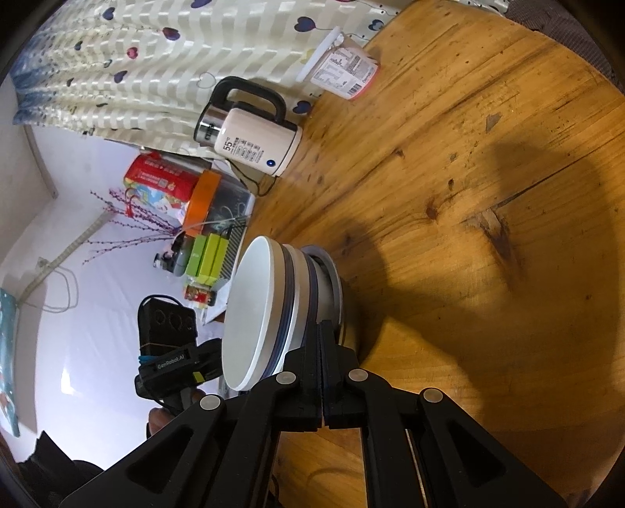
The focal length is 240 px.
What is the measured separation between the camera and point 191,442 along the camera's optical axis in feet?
0.15

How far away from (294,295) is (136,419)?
149.3 centimetres

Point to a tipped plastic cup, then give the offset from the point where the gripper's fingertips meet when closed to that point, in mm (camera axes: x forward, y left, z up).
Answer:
(344, 74), offset (127, -44, 303)

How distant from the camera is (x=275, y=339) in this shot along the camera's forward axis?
122mm

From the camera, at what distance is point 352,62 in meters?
0.24

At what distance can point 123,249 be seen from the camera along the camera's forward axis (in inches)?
43.71

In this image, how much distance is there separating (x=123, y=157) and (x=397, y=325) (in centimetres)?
122.3

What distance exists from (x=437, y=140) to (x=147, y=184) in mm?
952

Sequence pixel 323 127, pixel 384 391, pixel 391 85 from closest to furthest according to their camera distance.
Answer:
pixel 384 391 → pixel 391 85 → pixel 323 127

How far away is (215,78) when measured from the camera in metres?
0.42

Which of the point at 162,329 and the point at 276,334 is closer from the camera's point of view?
the point at 276,334

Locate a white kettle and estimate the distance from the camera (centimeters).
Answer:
[249,137], 46.3 centimeters

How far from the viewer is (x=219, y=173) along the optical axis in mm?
860

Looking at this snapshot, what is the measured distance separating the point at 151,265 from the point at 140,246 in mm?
143

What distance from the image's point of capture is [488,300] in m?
0.09

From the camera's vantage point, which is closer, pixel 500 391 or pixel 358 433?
pixel 500 391

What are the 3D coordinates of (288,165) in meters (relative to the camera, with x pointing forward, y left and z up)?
(0.506, 0.053, 0.224)

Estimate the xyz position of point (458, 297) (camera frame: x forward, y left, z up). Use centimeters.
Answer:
(10.7, -7.6, -1.7)

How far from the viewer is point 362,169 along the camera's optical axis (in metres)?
0.23
